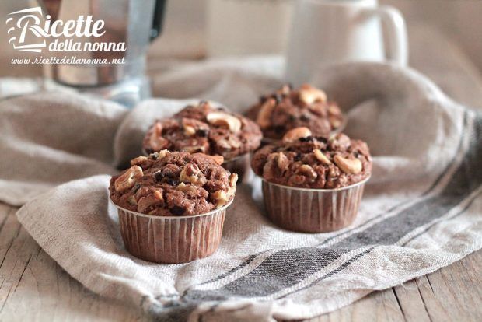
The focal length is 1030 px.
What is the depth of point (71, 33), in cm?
68.6
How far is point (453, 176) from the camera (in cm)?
70.6
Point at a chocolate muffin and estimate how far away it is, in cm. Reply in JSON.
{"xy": [172, 204], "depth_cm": 57.1}
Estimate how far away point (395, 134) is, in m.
0.731
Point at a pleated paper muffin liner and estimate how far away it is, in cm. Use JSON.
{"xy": [172, 236], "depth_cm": 58.1}
